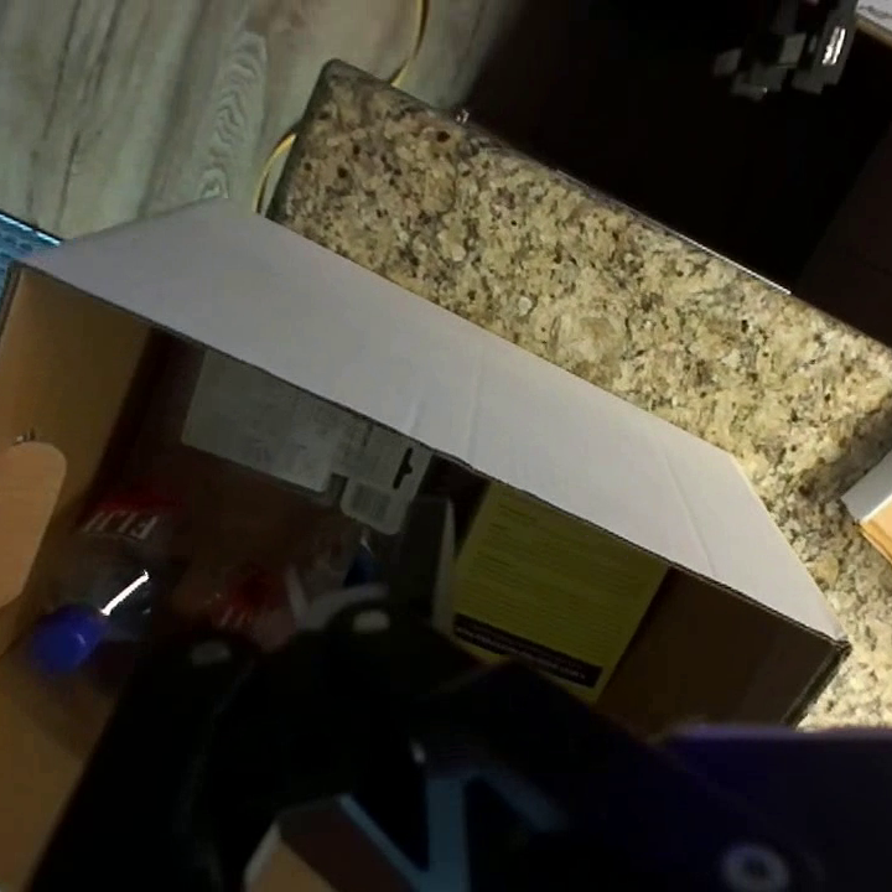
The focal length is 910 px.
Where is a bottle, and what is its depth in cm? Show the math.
Position in the image: (118, 571)
Edge pixels: (61, 565), (152, 608)
Size in the image = √((152 - 61)² + (608 - 565)²) = 101 px
Real size ≈ 5.8 cm
Depth = focal length · real size / size in the image = 910 · 5.8 / 101 = 52.3 cm
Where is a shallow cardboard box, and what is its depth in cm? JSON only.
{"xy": [201, 276], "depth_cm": 41.9}
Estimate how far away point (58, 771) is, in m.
0.526
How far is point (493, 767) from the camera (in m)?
0.086
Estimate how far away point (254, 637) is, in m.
0.633
